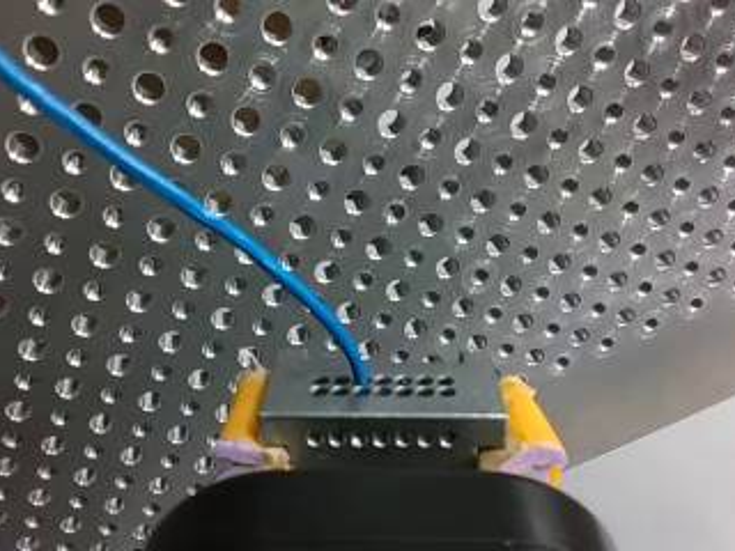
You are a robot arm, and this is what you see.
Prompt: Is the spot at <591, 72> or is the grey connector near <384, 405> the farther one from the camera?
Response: I'd go with the spot at <591, 72>.

